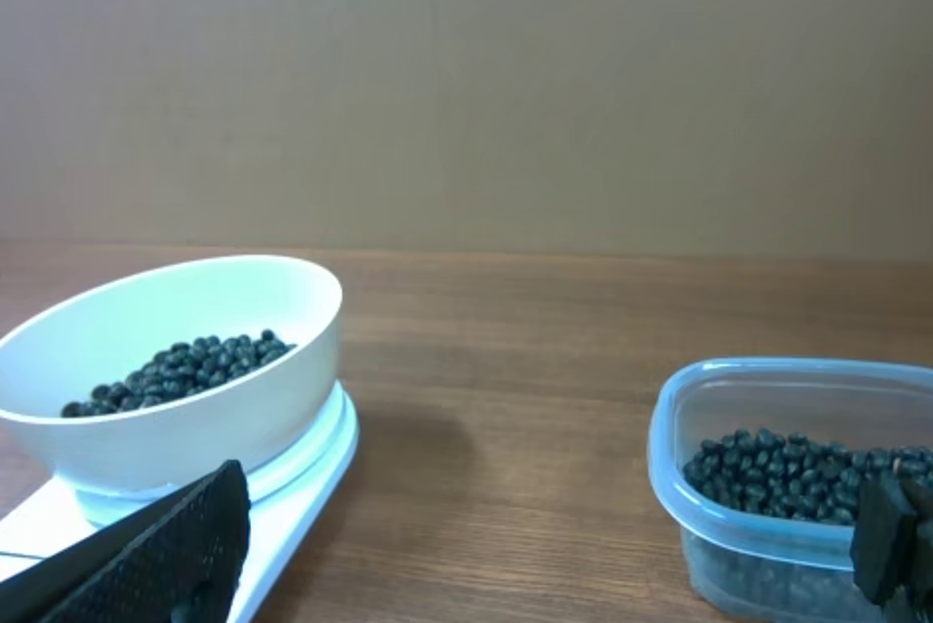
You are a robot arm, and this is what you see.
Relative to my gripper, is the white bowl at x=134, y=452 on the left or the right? left
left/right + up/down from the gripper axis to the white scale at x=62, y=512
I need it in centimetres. left 25.3 centimetres, down 17.4 centimetres
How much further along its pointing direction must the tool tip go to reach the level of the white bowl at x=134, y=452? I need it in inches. about 5.6 inches
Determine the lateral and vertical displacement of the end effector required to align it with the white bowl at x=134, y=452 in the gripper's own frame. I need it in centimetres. left 18.4 centimetres, down 11.3 centimetres
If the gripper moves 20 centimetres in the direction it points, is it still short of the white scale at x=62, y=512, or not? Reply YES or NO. NO
